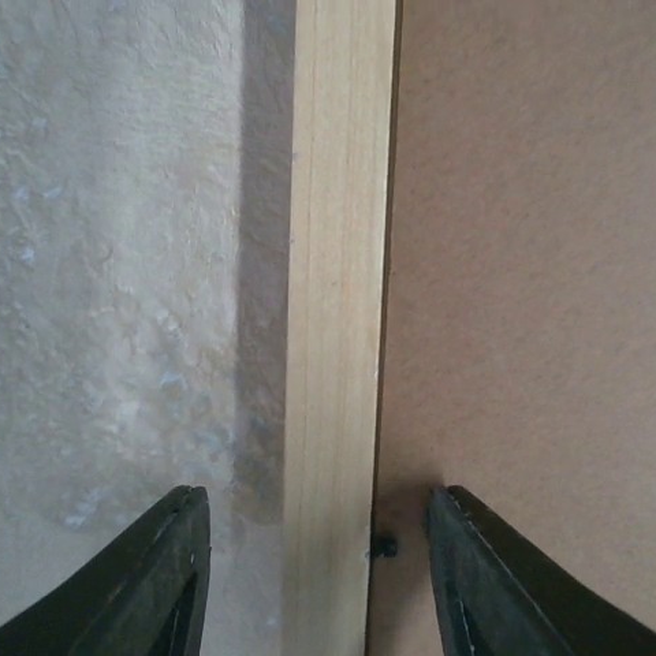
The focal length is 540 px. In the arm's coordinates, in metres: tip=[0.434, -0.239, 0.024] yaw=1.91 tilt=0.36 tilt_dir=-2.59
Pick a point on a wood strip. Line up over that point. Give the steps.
Wood strip: pixel (345, 37)
Spot straight below the gripper: (319, 518)
Offset right in the picture ~ 0.006 m
Offset up in the picture ~ 0.081 m
Picture right, in the arm's axes = (cos(yaw), sin(yaw)) = (cos(1.91), sin(1.91)) = (-0.333, 0.943)
Picture up, in the arm's axes = (-sin(yaw), cos(yaw)) = (-0.943, -0.333)
Move = offset right * picture right + offset up * picture up = 0.006 * (-0.333, 0.943) + 0.081 * (-0.943, -0.333) = (-0.078, -0.021) m
Target = tip + move = (0.434, -0.239) + (-0.078, -0.021) = (0.356, -0.260) m
Length of the move = sqrt((-0.078)**2 + (-0.021)**2) = 0.081 m
Already lined up (within 0.02 m)? 0.081 >= 0.02, so no
